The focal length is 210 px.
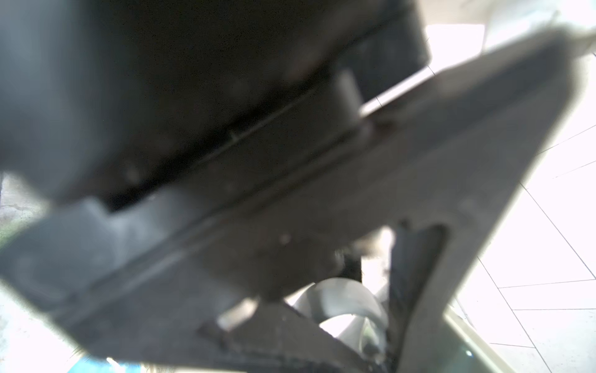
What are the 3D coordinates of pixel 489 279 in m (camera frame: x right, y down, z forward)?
(0.399, 0.143, 0.410)

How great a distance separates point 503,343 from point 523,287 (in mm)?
127

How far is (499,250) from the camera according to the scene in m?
0.387

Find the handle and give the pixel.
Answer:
(341,297)

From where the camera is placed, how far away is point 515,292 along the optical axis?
1.243ft

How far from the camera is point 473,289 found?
0.438 metres

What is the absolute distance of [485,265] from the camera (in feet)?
1.348

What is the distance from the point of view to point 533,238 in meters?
0.344

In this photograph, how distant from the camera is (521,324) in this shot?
0.379 m

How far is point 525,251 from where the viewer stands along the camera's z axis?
355mm

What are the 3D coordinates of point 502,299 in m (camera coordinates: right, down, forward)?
(0.411, 0.175, 0.397)

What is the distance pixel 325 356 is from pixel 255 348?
2.3 centimetres

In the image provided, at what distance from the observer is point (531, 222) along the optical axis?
341 millimetres
